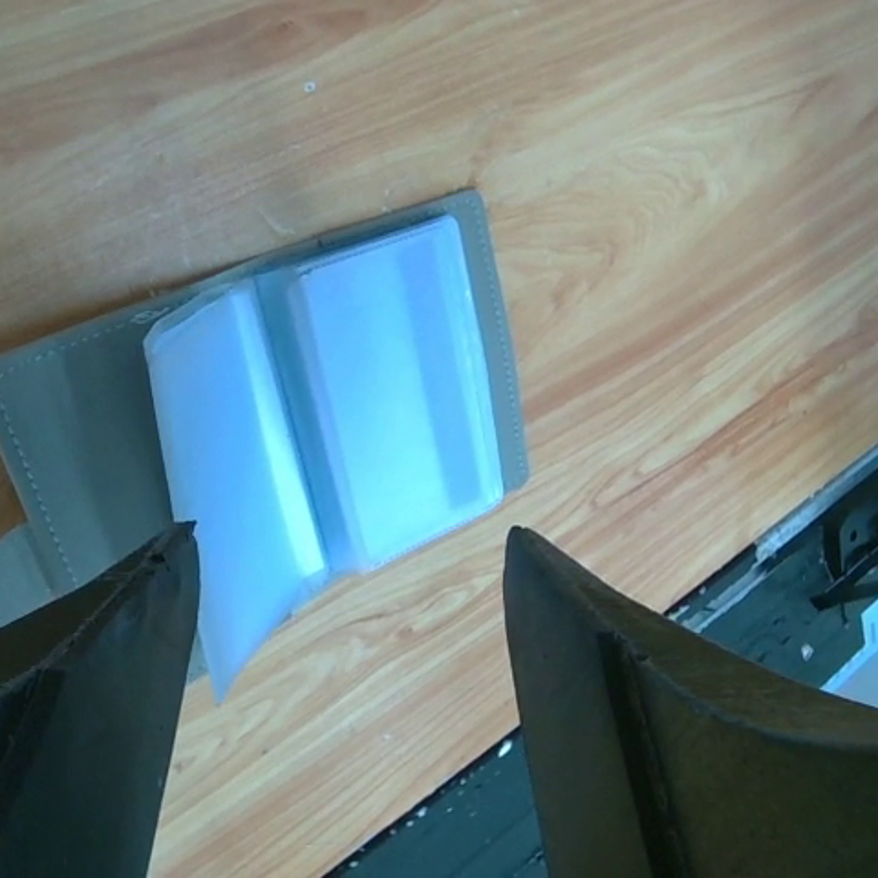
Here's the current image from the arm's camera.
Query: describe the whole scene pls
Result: An open grey wallet-like cover with stitched edges and clear or whitish plastic sleeves lies on a wood-grain surface. Two dark gripper fingers reach in from the bottom of the frame. Past the edge of the surface at the lower right there's a dark area with a few bits of debris.
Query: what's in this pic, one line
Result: A wrist-camera view of an open grey stitched cover with plastic sleeves on a wood-grain surface, with two dark gripper fingers in front.
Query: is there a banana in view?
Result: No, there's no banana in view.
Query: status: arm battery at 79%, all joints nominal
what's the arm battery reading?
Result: 79%
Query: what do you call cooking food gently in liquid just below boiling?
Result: Simmering
Query: How far the fingers are from the point located at (335, 412), in cm? Roughly is fine.
Result: 8cm
